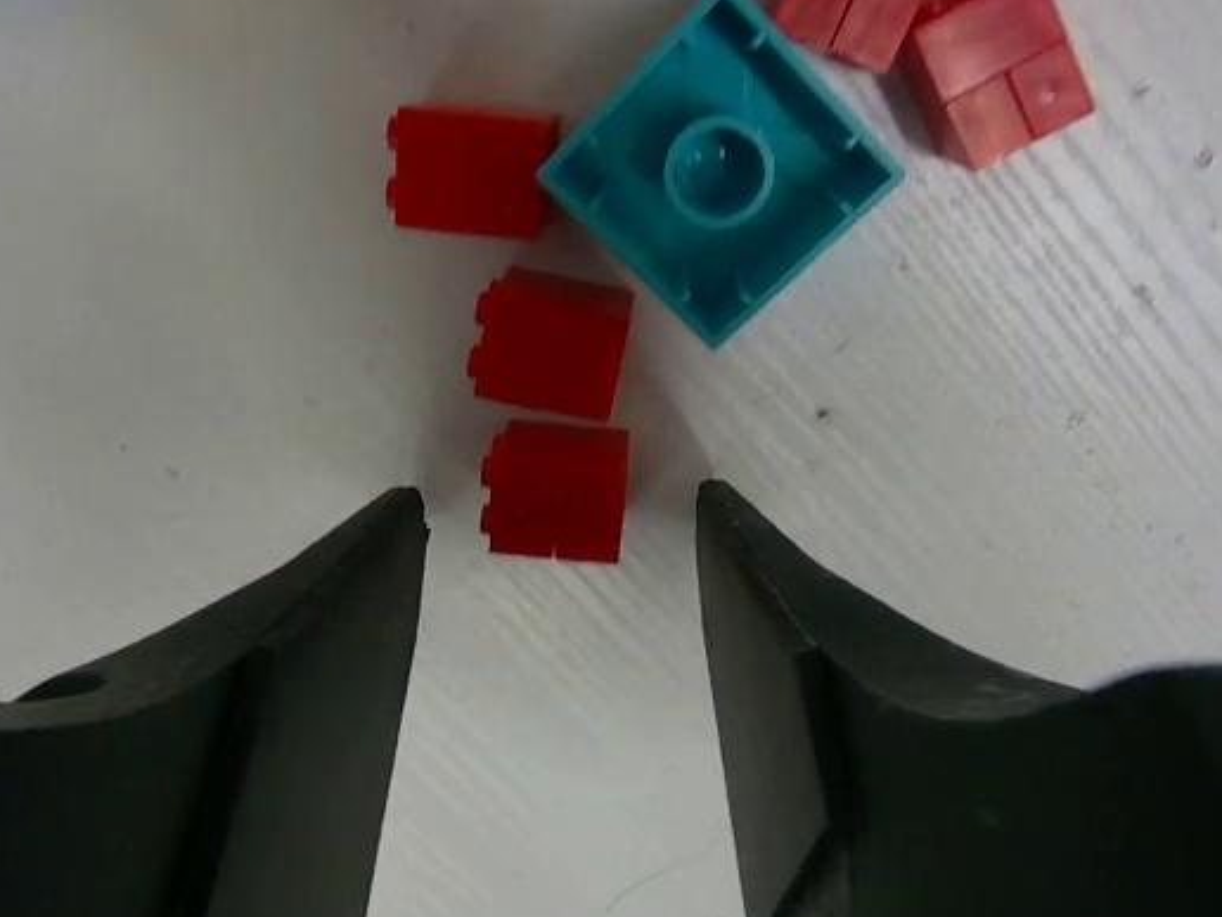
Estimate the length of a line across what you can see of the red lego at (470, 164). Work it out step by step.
True size: about 1.6 cm
Endpoints: (464, 234), (476, 109)
Size in pixels = sqrt((476 - 464)^2 + (234 - 109)^2) = 126 px
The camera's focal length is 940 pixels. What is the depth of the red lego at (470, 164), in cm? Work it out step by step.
Depth = focal length * true size / size in pixels = 940 * 1.6 / 126 = 11.9 cm
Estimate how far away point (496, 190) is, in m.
0.120
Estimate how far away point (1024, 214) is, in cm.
13.0
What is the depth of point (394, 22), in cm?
12.9
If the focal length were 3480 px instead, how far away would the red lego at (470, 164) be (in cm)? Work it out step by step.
Depth = focal length * true size / size in pixels = 3480 * 1.6 / 126 = 44.2 cm
